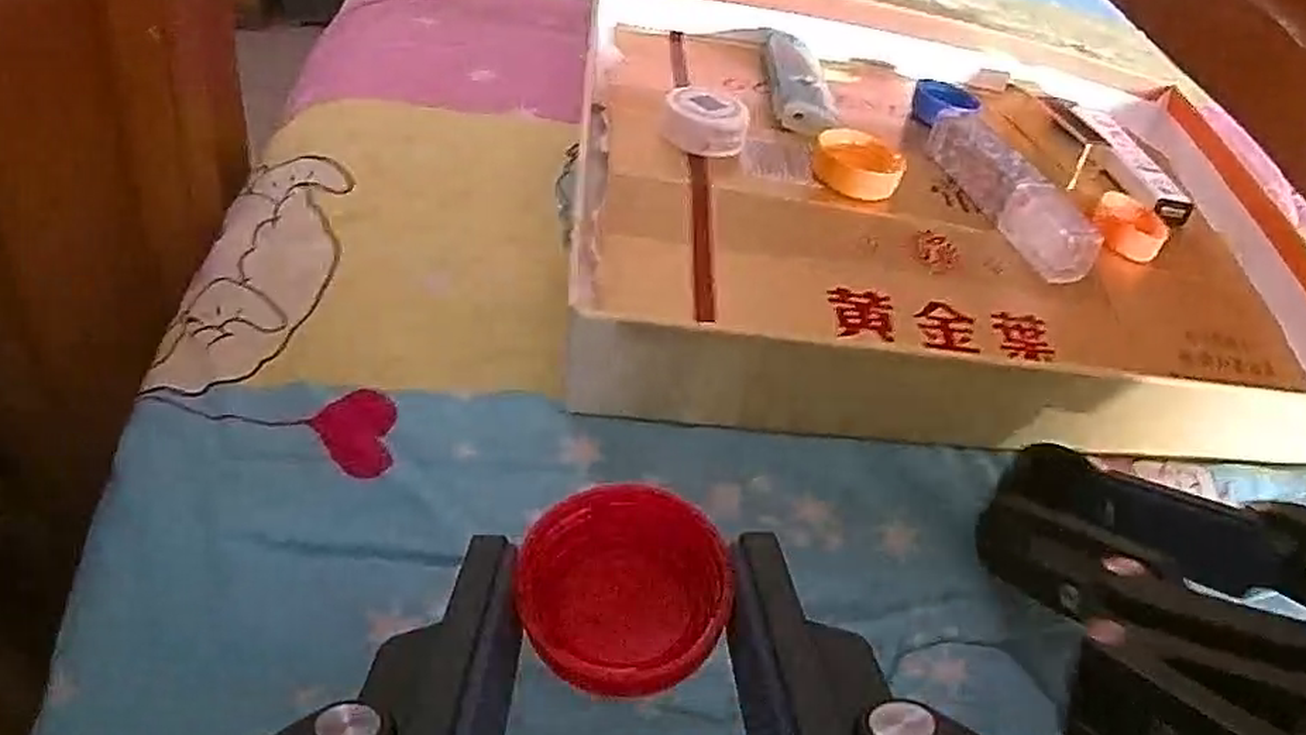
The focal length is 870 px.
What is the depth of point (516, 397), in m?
0.208
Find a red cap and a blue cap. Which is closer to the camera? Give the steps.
Red cap: pixel (624, 574), depth ≈ 11.9 cm
Blue cap: pixel (930, 98), depth ≈ 33.3 cm
Comparison: 11.9 < 33.3
Closer: red cap
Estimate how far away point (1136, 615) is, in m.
0.120
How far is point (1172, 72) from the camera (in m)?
0.501
